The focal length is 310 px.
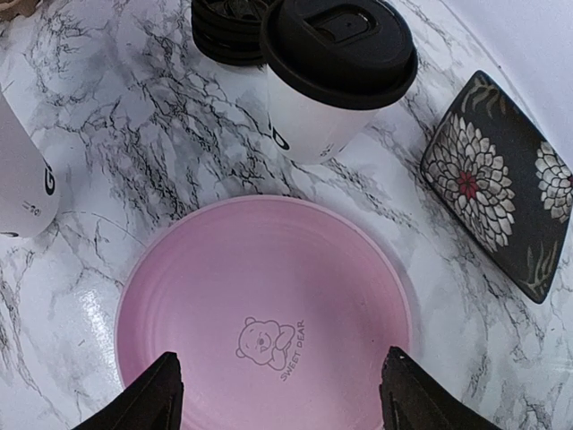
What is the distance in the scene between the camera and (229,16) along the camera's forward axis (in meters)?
0.20

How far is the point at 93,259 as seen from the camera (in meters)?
0.20

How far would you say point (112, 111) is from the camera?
238 millimetres

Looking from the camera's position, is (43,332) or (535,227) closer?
(43,332)

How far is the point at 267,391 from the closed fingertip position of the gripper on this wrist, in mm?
121

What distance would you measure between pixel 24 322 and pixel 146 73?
0.25m

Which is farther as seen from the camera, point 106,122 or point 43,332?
point 106,122

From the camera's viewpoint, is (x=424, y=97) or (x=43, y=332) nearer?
(x=43, y=332)

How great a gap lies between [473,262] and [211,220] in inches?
8.93

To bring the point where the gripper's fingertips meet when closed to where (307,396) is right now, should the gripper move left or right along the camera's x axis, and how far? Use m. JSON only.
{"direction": "right", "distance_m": 0.019}

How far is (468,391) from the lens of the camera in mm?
208

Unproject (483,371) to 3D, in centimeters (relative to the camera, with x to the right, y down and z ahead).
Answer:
(18.7, 14.5, 21.4)

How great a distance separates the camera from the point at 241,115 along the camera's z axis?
24.9cm

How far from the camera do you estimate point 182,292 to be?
20.2 cm

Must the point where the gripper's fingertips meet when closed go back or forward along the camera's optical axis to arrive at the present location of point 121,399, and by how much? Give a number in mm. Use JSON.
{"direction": "back", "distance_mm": 31}

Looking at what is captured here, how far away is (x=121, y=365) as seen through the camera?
0.538 ft

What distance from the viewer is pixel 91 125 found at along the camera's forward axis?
232mm

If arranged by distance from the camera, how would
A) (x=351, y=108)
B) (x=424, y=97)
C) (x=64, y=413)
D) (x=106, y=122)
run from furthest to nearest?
(x=424, y=97) > (x=106, y=122) > (x=64, y=413) > (x=351, y=108)

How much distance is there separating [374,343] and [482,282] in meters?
0.12

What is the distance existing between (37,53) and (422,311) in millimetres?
478

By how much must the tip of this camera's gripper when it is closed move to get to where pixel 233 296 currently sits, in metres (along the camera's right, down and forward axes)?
(-0.033, 0.005, 0.112)

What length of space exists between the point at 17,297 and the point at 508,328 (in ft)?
1.45

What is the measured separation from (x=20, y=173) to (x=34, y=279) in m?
0.11

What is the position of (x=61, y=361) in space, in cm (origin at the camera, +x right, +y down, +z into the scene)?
(-17.0, 11.5, 17.9)

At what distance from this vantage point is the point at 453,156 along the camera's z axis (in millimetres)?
251

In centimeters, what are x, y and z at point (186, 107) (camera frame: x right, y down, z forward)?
(-7.9, -8.9, 24.6)

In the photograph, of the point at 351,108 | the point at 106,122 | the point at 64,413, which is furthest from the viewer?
the point at 106,122
